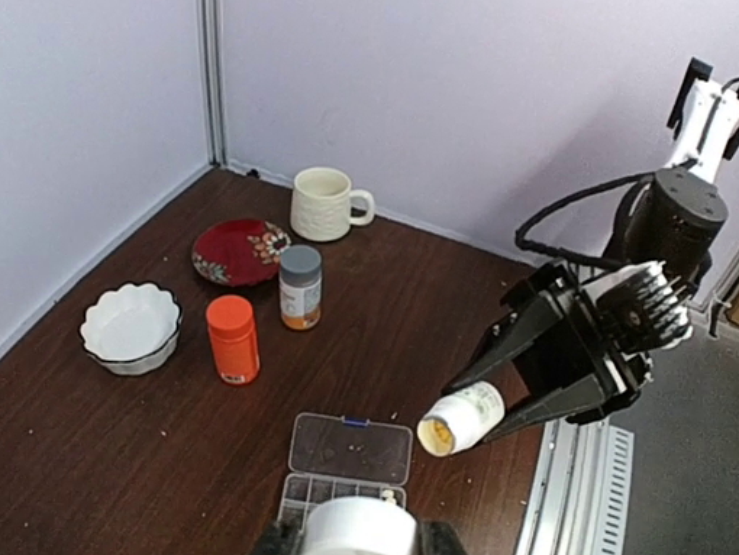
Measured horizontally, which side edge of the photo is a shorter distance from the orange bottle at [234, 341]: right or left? Left.
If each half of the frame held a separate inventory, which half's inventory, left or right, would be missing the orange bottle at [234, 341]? Right.
